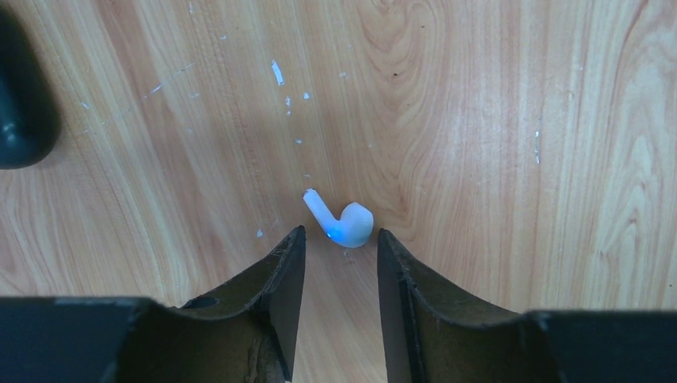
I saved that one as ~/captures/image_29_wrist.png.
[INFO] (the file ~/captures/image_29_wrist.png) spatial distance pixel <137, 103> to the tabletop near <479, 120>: 5.3 inches
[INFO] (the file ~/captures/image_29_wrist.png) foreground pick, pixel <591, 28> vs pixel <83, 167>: pixel <591, 28>
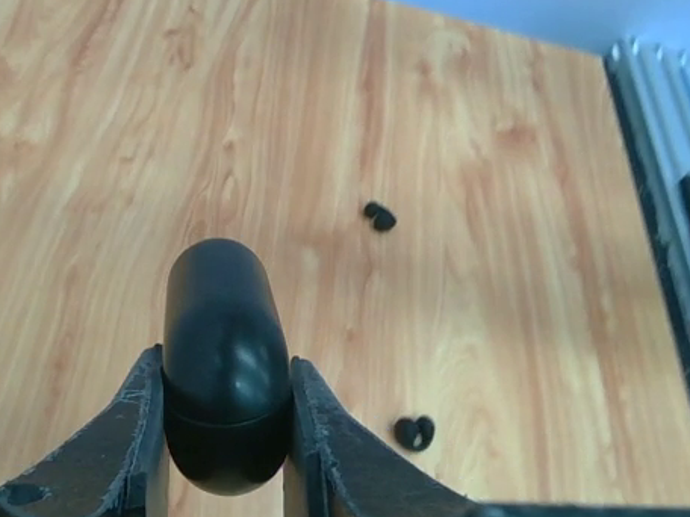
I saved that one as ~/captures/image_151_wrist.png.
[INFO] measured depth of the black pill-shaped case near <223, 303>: 4.8 inches
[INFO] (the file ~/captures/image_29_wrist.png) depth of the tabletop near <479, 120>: 5.1 inches
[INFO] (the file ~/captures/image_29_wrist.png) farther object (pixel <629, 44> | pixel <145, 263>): pixel <145, 263>
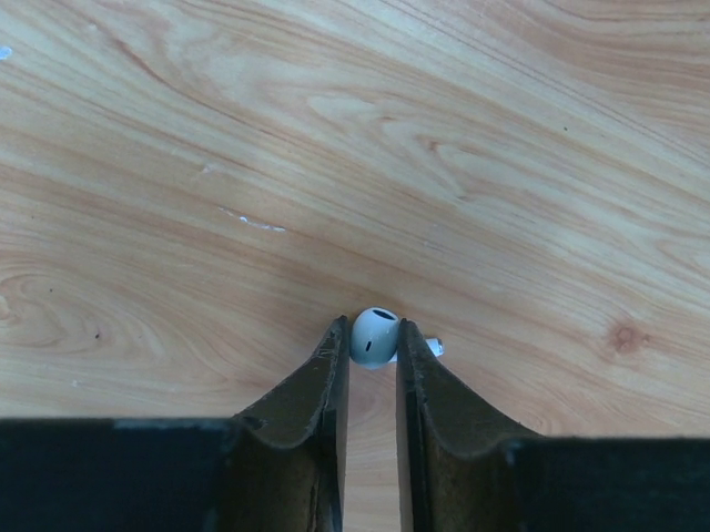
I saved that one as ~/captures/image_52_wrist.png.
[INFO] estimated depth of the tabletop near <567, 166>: 5.4 inches
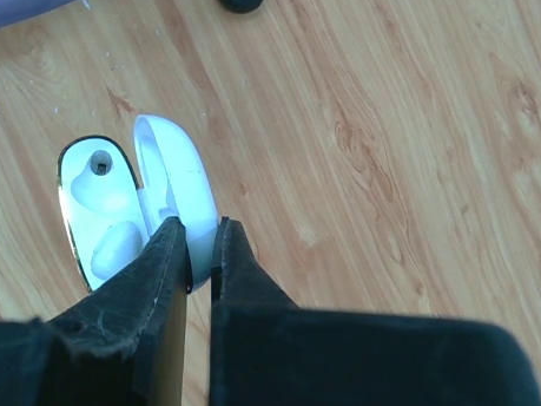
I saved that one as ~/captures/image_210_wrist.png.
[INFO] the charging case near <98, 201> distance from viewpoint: 5.6 inches
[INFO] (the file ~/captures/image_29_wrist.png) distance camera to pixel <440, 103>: 5.0 inches
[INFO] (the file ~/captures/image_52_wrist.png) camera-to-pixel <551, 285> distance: 6.1 inches
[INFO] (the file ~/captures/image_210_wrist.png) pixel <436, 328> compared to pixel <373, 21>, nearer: pixel <436, 328>
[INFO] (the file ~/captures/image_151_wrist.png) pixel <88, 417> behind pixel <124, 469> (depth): 11.1 inches
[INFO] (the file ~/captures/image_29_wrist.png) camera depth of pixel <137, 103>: 5.5 inches
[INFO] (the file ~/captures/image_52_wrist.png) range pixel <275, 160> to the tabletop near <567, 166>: 3.3 inches
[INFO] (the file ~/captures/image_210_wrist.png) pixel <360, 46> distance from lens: 16.8 inches
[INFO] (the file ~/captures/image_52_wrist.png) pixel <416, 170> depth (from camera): 5.3 inches
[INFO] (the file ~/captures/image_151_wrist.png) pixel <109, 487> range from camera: 2.8 inches
